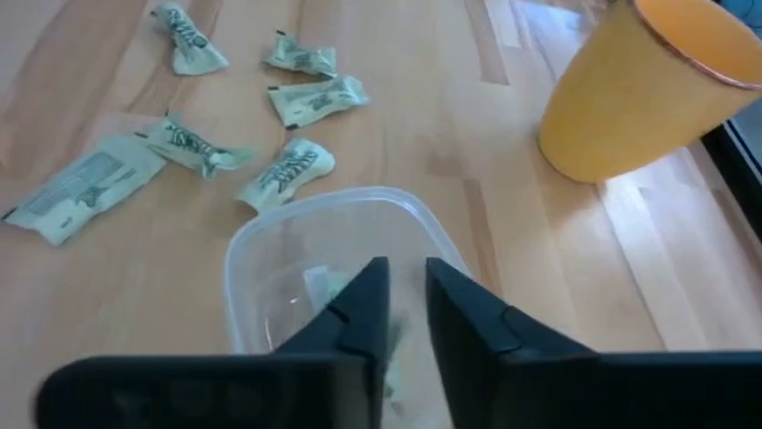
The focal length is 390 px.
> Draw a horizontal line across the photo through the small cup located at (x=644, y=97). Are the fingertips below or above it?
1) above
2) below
2
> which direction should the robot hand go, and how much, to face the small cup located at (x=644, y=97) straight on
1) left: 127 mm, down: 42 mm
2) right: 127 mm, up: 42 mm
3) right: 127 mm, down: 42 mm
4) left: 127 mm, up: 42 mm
2
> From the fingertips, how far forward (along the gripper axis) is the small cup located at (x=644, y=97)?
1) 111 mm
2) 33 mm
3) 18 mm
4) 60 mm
1
